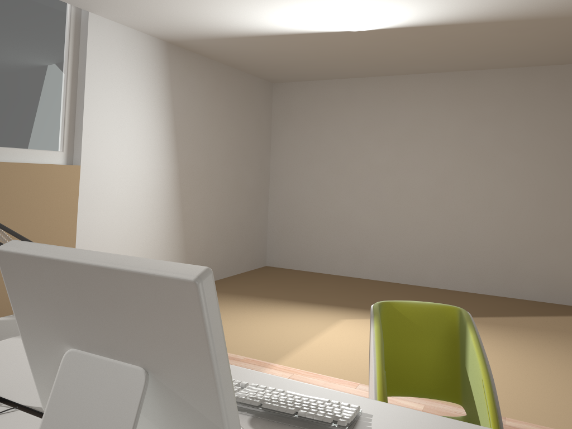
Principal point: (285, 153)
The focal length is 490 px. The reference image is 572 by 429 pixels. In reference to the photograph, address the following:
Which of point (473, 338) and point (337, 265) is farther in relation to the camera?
point (337, 265)

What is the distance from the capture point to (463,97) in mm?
5930

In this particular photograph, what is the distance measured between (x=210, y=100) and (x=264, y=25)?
1616 mm

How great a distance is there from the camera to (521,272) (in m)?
5.53

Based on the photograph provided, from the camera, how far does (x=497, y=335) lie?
4.13m

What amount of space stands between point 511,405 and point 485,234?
3.12m

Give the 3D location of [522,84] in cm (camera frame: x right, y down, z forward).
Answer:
(272, -79, 564)

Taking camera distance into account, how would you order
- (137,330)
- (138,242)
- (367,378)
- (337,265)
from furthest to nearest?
1. (337,265)
2. (138,242)
3. (367,378)
4. (137,330)

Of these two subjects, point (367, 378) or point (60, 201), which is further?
point (60, 201)

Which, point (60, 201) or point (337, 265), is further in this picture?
point (337, 265)

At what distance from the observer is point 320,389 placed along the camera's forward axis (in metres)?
1.33

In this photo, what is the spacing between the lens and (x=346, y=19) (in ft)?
13.7

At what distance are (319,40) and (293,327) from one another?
269 cm

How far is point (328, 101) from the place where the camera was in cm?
673

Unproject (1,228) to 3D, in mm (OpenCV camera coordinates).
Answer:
(-702, 184, 1213)

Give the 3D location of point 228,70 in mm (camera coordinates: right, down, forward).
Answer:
(-719, -1033, 6118)

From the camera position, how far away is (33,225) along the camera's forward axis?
3781mm

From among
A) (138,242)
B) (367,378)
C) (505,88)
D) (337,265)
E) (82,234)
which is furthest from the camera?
(337,265)

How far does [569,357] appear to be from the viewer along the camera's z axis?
3676 millimetres

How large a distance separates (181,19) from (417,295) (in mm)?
3848

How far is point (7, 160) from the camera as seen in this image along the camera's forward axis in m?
3.68

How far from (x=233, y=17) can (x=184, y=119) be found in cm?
154

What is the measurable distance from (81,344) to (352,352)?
308 centimetres
